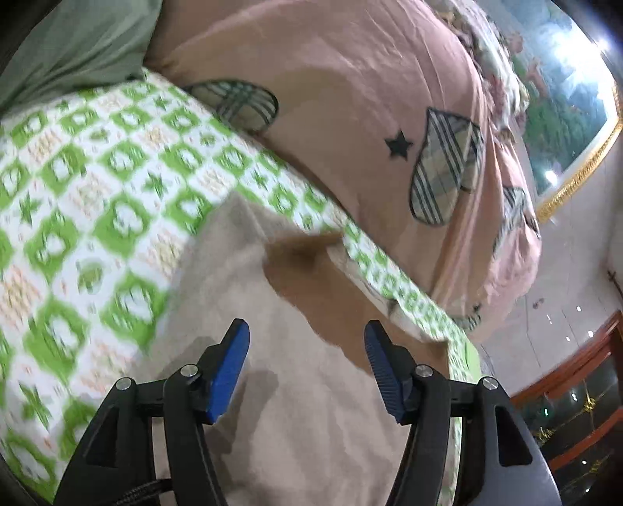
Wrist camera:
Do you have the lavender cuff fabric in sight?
no
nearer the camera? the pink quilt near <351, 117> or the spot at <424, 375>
That would be the spot at <424, 375>.
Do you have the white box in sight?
no
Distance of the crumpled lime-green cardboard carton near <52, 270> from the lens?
I can't answer that: there isn't a crumpled lime-green cardboard carton in the photo.
